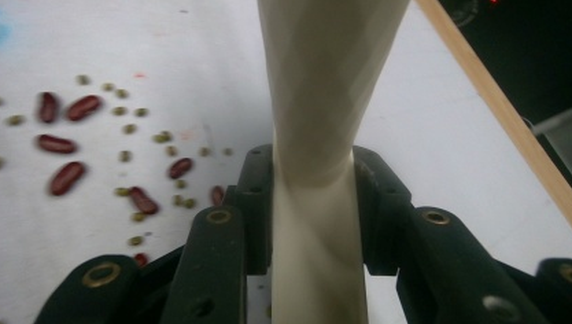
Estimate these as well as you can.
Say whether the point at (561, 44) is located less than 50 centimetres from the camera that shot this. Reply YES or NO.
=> NO
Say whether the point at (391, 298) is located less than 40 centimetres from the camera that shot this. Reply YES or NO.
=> YES
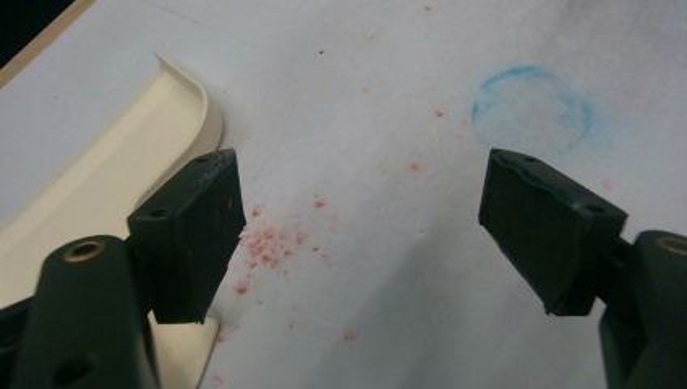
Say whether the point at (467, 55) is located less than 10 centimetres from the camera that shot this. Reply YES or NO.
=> NO
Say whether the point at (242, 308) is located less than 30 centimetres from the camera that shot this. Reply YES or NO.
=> YES
